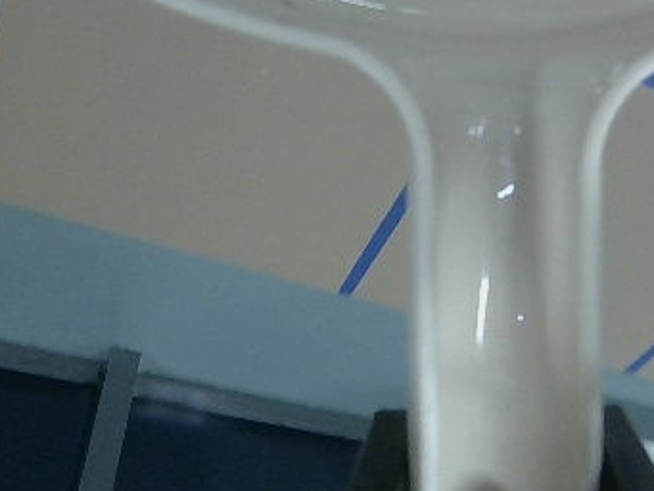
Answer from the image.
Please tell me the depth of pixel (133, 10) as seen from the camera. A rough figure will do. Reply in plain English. Maybe 440 mm.
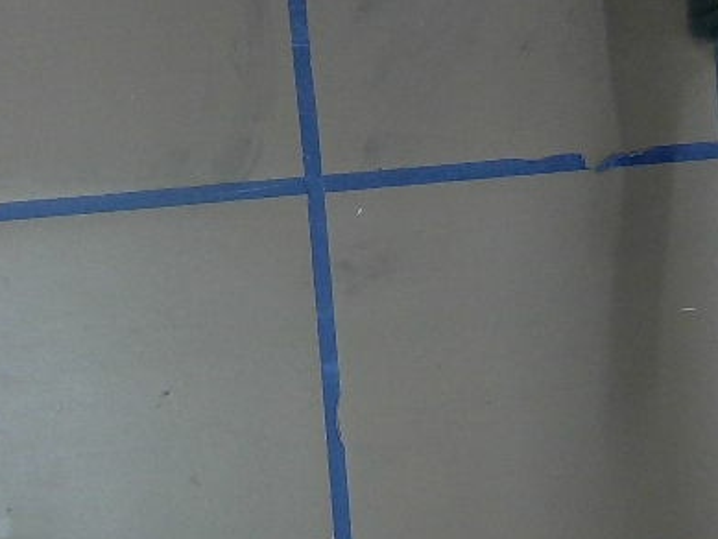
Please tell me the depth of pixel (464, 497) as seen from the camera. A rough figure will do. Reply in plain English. Maybe 498 mm.
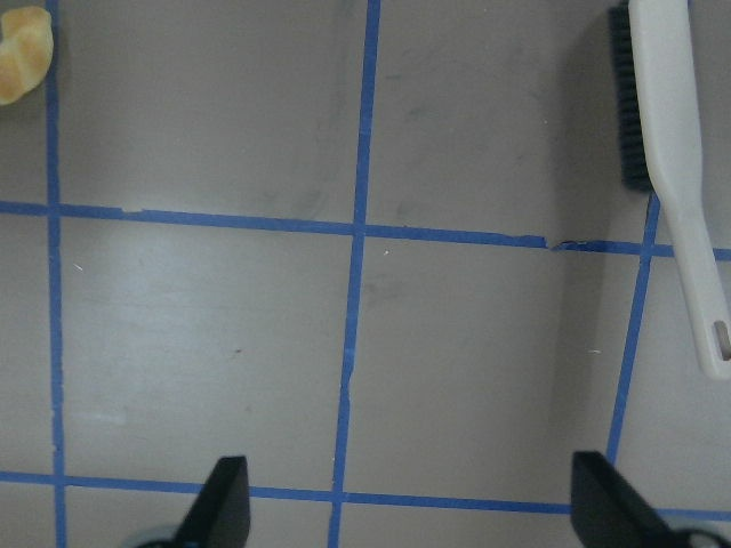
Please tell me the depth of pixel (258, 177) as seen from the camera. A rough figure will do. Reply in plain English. Maybe 421 mm.
